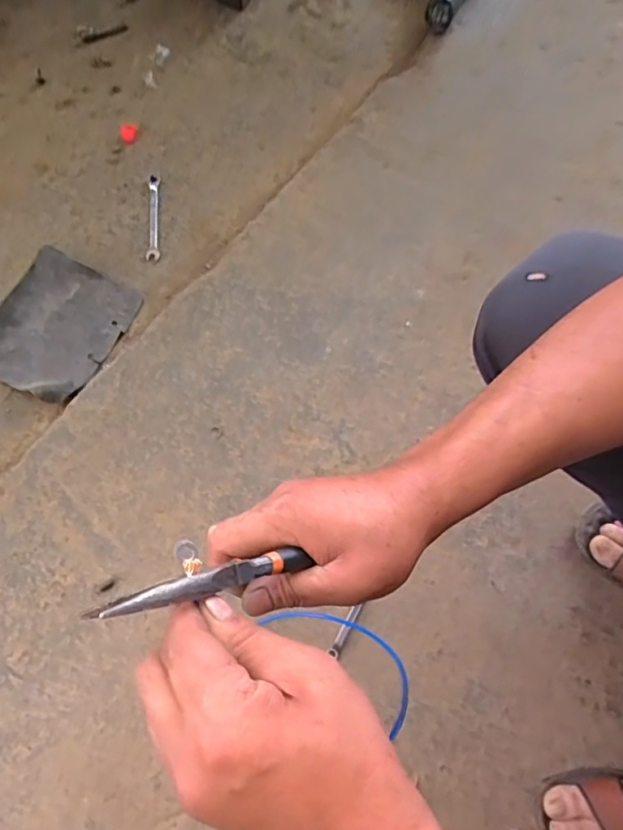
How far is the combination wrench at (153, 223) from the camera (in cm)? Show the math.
Edge pixels: (153, 175), (153, 262)
Real size across the view ≈ 13.3 cm
Size in the image = 262 - 175 = 87 px
Focal length ≈ 530 px
Distance = focal length × real size / size in the image = 530 × 13.3 / 87 = 81.0 cm
